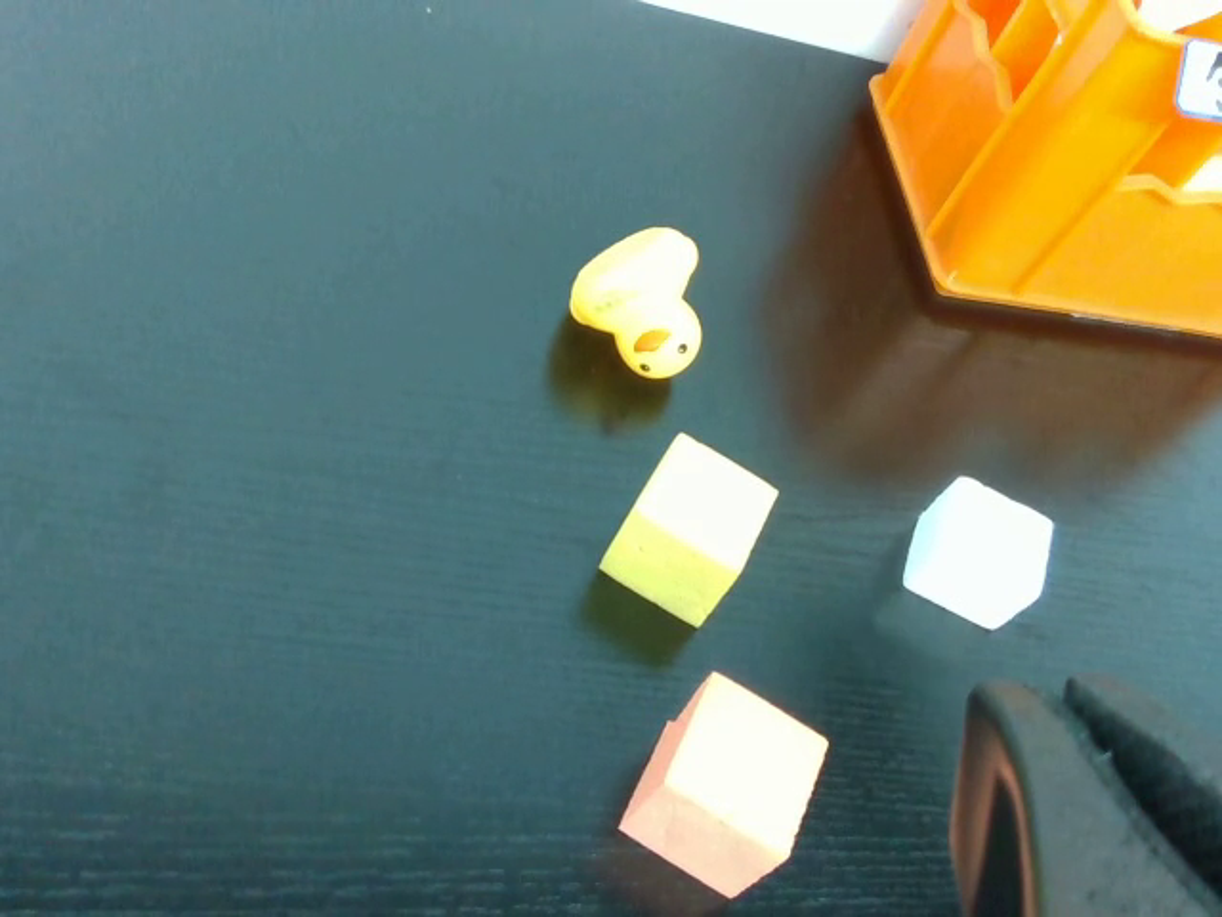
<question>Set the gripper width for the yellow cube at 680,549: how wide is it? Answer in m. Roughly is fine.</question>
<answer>Approximately 0.04 m.</answer>
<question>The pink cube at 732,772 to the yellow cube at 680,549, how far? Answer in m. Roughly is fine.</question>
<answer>Approximately 0.07 m.</answer>
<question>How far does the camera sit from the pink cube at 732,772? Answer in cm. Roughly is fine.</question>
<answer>Approximately 29 cm.</answer>
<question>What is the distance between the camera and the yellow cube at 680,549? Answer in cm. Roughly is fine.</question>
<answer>Approximately 34 cm.</answer>
